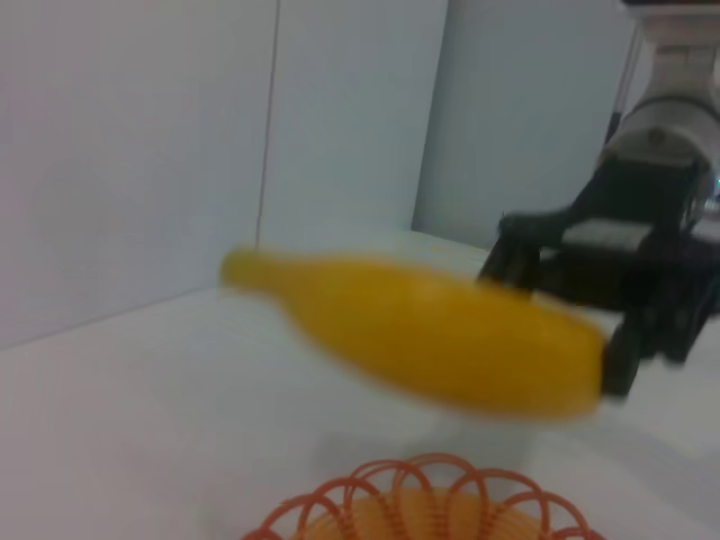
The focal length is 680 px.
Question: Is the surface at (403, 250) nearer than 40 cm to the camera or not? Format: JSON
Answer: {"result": false}

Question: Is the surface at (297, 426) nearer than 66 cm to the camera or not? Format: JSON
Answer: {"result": true}

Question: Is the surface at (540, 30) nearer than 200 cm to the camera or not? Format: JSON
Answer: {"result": true}

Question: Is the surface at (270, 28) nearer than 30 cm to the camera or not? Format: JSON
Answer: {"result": false}

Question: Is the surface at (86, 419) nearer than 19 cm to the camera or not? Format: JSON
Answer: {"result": false}

